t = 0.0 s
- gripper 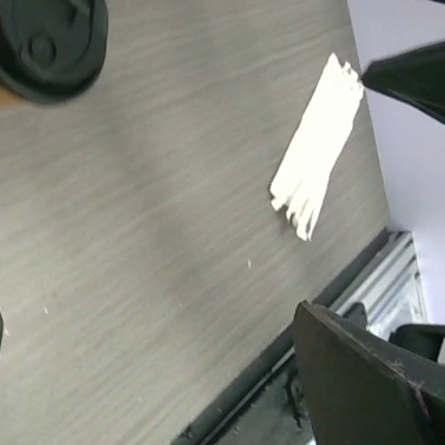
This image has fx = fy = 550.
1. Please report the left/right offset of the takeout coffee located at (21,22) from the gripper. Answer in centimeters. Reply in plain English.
It comes to 6.5cm left.
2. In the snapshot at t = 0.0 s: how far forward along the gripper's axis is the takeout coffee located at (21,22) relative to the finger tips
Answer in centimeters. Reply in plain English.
18.4cm along the approach axis.
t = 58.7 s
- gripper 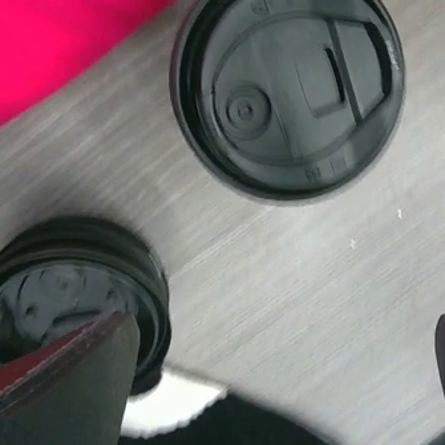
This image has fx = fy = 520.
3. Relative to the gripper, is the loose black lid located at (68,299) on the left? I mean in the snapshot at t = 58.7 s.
Yes
